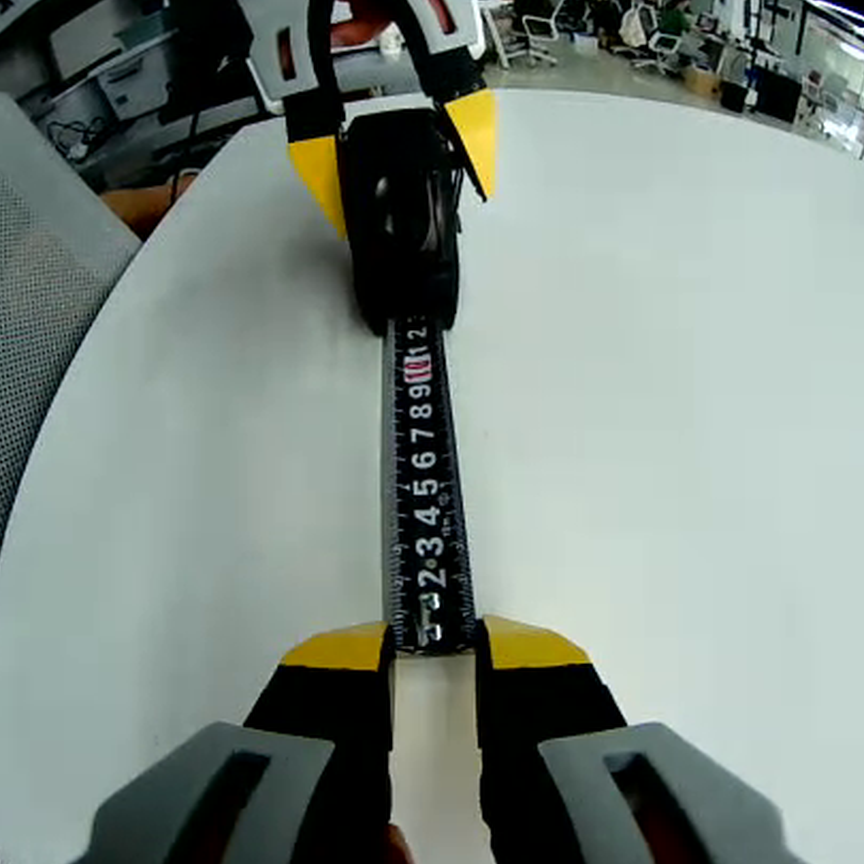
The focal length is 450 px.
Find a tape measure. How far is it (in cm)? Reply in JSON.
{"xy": [432, 611], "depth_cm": 11.5}
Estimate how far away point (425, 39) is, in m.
0.142
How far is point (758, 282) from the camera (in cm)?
21.2
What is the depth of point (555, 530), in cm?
14.4
